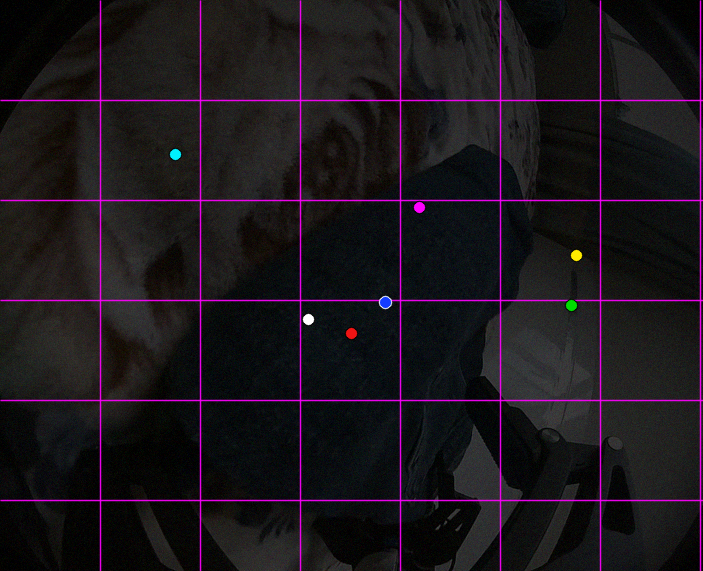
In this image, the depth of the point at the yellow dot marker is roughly 1061 mm.
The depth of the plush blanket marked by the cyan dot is 45 mm.
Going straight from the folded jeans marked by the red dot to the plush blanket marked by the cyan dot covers 61 mm.
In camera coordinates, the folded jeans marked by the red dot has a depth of 65 mm.
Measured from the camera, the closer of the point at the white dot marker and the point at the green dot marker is the point at the white dot marker.
